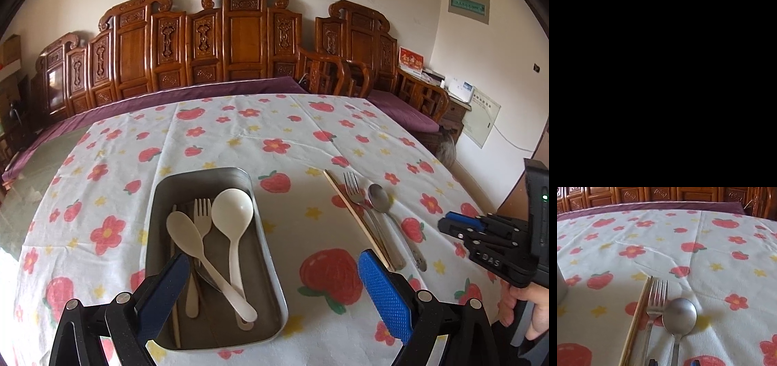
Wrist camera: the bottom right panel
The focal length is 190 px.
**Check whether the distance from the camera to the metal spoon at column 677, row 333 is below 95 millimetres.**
no

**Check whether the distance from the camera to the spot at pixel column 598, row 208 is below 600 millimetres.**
no

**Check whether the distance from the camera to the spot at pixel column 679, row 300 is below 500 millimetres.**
yes

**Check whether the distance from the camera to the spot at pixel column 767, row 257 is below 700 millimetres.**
yes

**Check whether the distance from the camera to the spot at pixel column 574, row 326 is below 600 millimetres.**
yes

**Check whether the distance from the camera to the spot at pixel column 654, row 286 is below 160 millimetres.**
no

